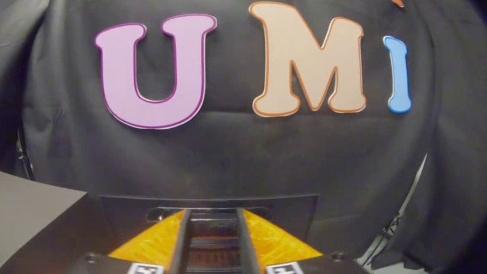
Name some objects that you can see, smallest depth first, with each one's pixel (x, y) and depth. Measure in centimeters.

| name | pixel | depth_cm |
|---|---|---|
| beige letter M | [291, 44] | 37.8 |
| purple letter U | [117, 45] | 39.7 |

